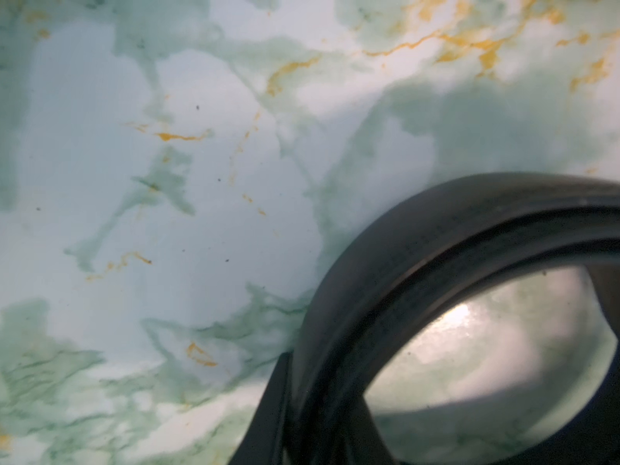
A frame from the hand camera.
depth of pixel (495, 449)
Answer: It's roughly 11.2 cm from the lens.
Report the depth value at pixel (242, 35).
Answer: Roughly 7.2 cm.
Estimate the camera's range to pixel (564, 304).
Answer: Estimated at 9.8 cm.
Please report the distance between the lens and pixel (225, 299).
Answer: Maybe 9.0 cm.
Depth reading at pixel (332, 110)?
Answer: Approximately 7.8 cm.
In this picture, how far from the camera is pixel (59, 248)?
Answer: I'd estimate 8.4 cm.
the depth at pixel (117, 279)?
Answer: Estimated at 8.7 cm.
